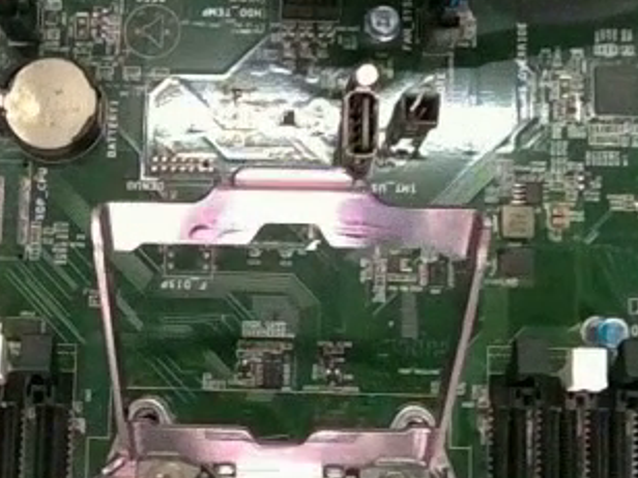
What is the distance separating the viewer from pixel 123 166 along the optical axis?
0.18 meters

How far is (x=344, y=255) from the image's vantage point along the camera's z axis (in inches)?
6.99

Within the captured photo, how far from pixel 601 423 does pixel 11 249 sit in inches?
5.04

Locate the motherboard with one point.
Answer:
(578,224)

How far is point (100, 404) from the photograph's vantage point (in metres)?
0.17

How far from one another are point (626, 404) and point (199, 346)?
8.7 centimetres

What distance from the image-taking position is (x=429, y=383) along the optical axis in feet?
0.57

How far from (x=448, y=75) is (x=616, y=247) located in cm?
5.2

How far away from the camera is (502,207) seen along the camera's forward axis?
0.18 metres

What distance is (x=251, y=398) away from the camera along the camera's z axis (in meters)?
0.17

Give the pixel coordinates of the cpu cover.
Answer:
(295, 214)

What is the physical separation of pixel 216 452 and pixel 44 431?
0.04 meters

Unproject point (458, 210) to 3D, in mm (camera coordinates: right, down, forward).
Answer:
(29, -6, 180)

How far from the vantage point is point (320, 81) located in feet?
0.60

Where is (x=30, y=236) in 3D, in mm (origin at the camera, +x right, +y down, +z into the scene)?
(-62, 0, 172)

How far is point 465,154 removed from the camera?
0.18 meters
